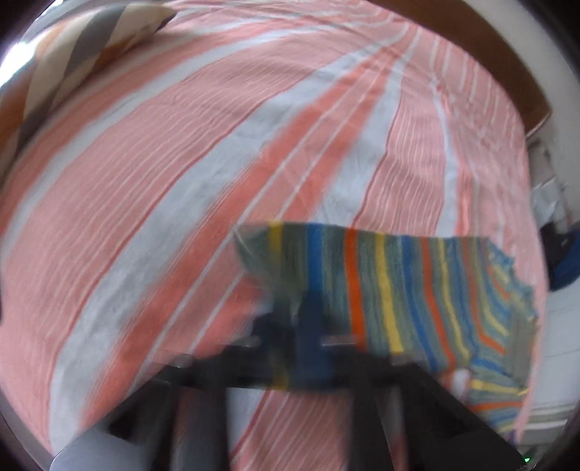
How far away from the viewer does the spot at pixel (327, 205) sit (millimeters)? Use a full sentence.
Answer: The spot at pixel (327, 205) is at a depth of 113 millimeters.
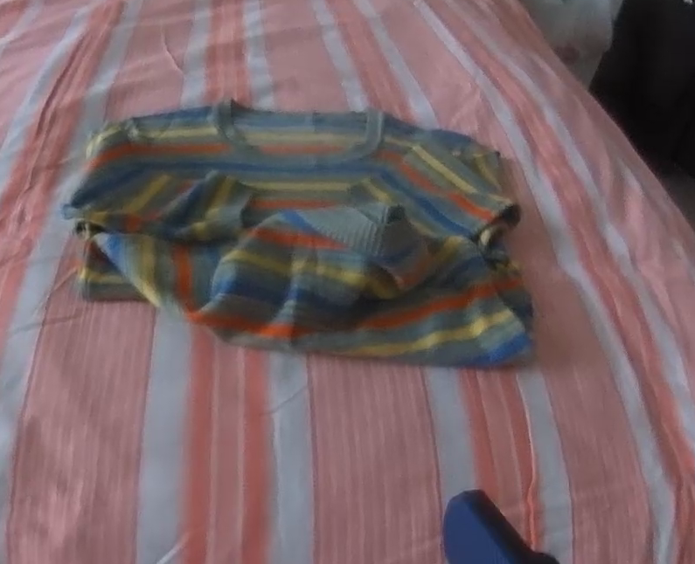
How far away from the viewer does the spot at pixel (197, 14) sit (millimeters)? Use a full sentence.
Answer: The spot at pixel (197, 14) is at a depth of 750 millimeters.
